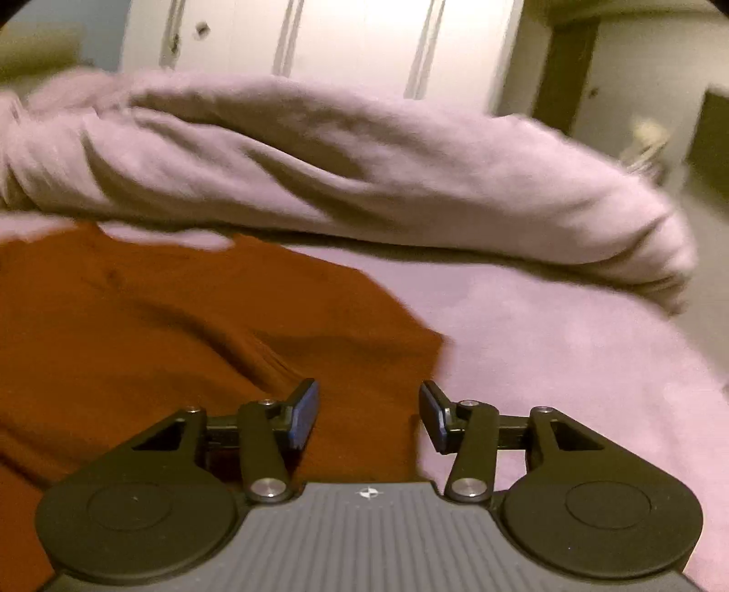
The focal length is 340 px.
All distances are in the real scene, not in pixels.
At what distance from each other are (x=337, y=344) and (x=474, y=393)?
3.46 inches

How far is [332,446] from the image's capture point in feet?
0.477

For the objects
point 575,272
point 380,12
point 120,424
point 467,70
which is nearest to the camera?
point 120,424

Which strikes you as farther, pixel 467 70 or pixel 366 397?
pixel 467 70

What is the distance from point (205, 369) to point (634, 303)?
0.473m

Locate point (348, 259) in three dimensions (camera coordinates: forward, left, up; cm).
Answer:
(30.2, 1.8, 4.0)

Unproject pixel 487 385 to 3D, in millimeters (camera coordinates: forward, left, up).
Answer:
(202, -74, -51)

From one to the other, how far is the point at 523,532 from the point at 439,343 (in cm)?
18.1

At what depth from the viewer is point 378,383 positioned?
0.185 m

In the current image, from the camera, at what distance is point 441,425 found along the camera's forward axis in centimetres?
9.5

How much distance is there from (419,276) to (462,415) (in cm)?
21.2

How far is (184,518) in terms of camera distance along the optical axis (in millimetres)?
42

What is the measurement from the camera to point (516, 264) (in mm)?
351

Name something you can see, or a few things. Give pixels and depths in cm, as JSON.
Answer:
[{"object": "shirt", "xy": [182, 328], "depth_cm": 17.8}]

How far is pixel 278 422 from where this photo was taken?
91 mm

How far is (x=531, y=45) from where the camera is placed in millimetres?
2653

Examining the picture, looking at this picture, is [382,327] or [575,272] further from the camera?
[575,272]

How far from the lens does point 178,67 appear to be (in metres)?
1.541
